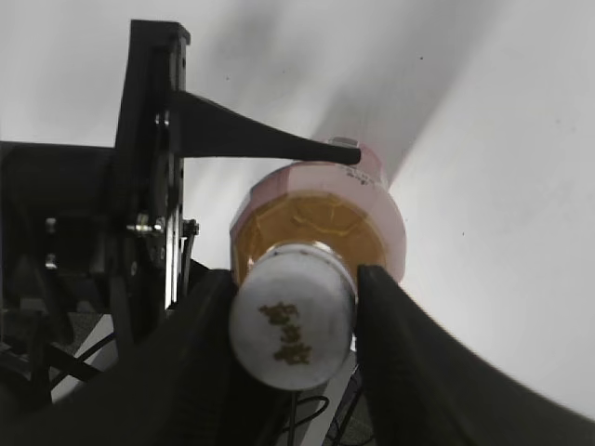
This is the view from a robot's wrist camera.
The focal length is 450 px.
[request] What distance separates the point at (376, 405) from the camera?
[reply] Approx. 0.099 meters
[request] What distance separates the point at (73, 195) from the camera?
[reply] Approx. 0.145 meters
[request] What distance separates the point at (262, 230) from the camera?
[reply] Approx. 0.140 meters
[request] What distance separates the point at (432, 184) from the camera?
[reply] Approx. 0.302 meters
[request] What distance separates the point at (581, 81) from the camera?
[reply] Approx. 0.273 meters
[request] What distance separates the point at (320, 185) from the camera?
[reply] Approx. 0.142 meters
